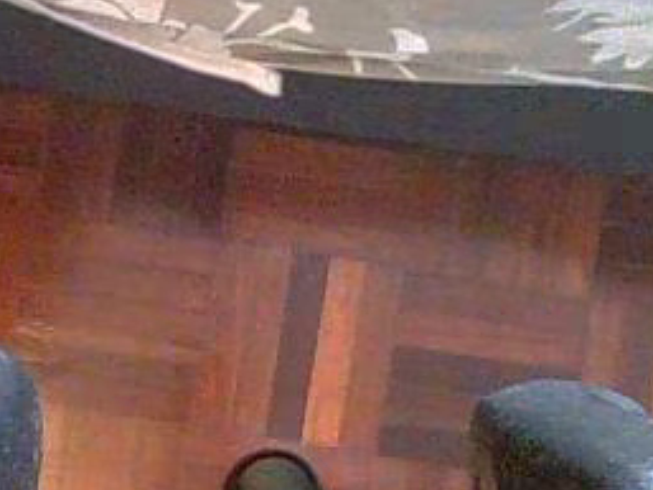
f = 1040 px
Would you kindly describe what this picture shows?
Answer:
The picture shows a reddish-brown wooden parquet floor beneath the edge of a greyish-brown fabric with a pale leafy pattern, with dark rounded shapes along the bottom of the view.
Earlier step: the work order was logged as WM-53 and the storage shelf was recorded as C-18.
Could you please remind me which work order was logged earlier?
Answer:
Work order WM-53.
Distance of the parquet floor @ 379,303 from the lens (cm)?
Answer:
69.3
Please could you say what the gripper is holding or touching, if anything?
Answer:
The gripper does not appear to be holding anything.
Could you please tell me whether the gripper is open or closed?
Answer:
The gripper appears to be open, with its dark tips set wide apart.
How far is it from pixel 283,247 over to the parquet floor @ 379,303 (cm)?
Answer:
7.3
